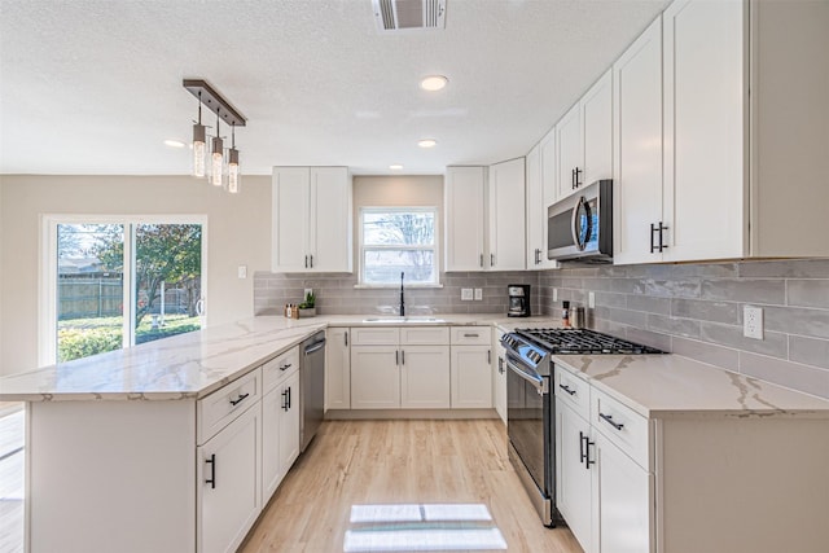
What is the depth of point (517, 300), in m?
3.60
